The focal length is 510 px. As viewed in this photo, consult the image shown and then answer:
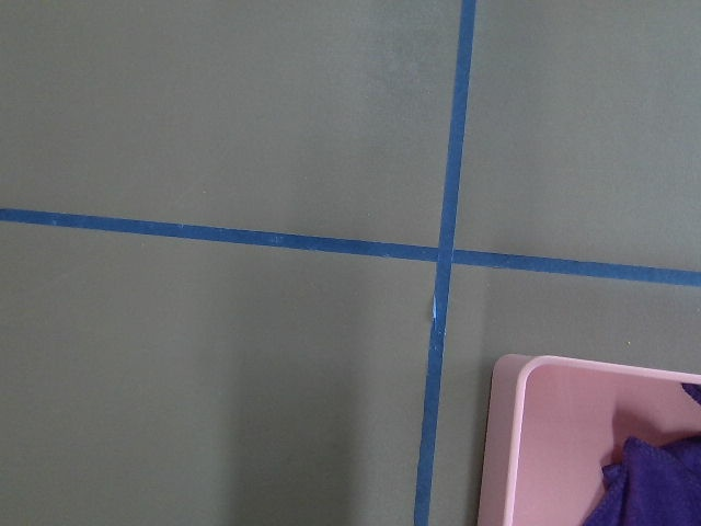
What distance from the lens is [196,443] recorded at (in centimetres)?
35.8

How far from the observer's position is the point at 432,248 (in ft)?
1.16

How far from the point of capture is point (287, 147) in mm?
368

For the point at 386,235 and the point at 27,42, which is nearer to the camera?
the point at 386,235

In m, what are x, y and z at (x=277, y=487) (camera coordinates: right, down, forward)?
(-0.051, 0.157, 0.351)

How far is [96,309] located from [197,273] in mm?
80

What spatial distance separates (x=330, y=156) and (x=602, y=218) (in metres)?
0.19

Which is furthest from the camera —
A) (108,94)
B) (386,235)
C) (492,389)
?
(108,94)

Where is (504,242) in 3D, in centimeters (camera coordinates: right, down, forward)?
(10.6, -1.3, 35.1)

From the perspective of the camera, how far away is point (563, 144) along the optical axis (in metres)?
0.35

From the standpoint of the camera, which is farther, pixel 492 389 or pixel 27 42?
pixel 27 42

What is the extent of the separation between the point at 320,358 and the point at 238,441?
0.08 m

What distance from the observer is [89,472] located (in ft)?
1.19

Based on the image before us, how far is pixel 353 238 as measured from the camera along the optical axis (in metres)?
0.36

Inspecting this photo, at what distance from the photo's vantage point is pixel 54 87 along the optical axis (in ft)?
1.27

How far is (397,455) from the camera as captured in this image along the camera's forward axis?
1.138 ft

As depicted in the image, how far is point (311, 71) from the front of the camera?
37.0 cm

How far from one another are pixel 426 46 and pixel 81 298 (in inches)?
12.26

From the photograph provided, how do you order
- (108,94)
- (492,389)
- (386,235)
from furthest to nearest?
(108,94), (386,235), (492,389)

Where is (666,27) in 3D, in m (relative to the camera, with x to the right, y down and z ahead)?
(0.220, -0.163, 0.351)

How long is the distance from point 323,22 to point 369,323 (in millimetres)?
222

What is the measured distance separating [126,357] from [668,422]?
0.38 metres

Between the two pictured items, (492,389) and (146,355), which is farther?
(146,355)
